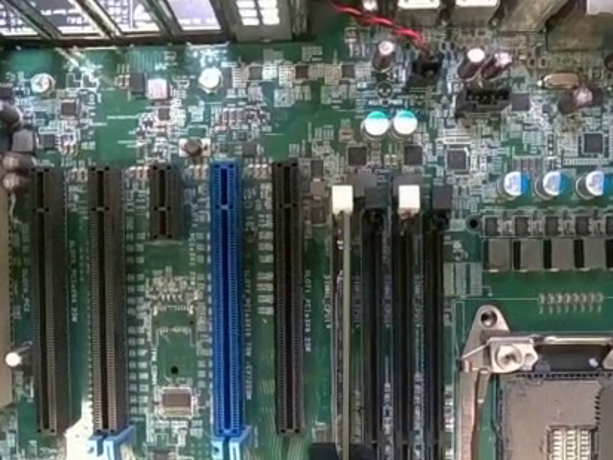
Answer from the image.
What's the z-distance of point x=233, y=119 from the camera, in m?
Looking through the camera, point x=233, y=119 is about 0.204 meters away.

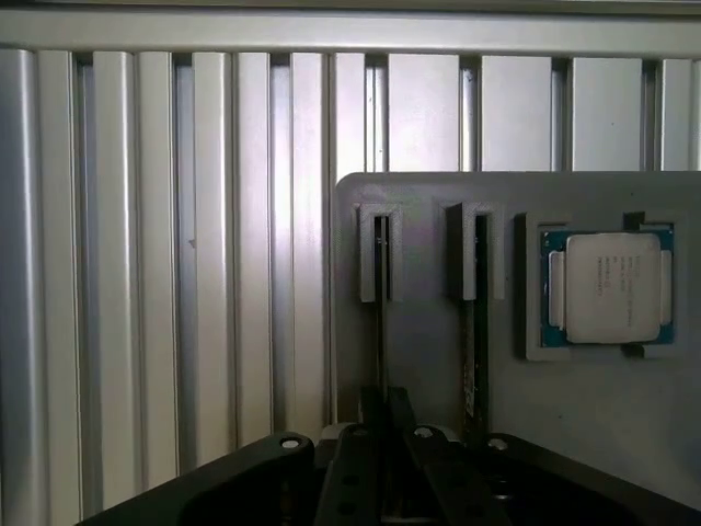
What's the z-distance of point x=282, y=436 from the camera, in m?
Looking through the camera, point x=282, y=436 is about 0.102 meters away.

